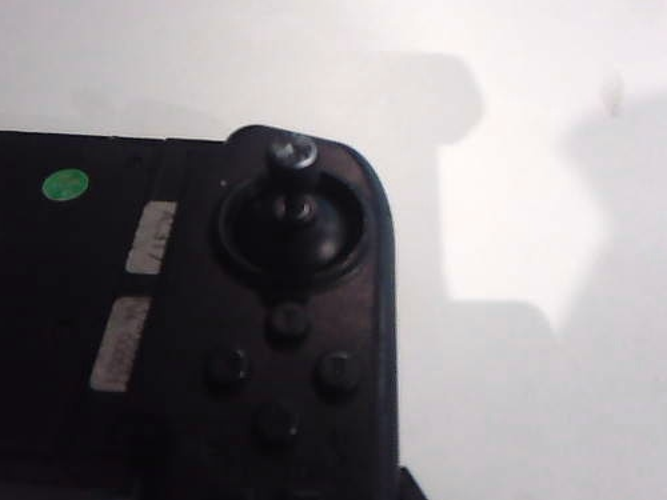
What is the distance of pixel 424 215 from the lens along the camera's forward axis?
17.4 centimetres

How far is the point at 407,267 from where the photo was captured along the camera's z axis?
6.51 inches

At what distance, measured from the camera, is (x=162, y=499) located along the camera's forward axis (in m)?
0.089

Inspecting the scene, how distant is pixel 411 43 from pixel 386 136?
0.042 metres

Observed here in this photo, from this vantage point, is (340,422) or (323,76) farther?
(323,76)

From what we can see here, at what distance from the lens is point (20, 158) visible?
14.3 centimetres

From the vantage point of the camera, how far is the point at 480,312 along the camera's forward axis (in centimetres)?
16.0

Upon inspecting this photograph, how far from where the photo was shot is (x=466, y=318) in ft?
0.522

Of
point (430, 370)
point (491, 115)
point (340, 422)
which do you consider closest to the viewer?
point (340, 422)

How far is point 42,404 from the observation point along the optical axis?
4.25 inches

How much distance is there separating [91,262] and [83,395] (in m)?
0.029

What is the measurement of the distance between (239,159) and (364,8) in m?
0.112

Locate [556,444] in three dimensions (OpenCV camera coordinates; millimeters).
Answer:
(52, 46, 145)

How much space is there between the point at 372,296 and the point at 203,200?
40mm

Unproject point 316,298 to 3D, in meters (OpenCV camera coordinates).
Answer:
(-0.003, 0.009, 0.108)

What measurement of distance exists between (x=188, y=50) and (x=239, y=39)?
17 millimetres

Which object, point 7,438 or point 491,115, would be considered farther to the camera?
point 491,115

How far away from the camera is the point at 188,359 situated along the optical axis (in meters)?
0.102

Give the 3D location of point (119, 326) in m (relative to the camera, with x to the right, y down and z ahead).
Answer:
(-0.041, 0.015, 0.116)

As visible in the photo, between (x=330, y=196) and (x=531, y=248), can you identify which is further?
(x=531, y=248)

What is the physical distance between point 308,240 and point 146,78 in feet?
0.367

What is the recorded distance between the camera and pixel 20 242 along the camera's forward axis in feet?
0.420

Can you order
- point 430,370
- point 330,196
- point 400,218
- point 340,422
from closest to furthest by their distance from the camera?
point 340,422 < point 330,196 < point 430,370 < point 400,218
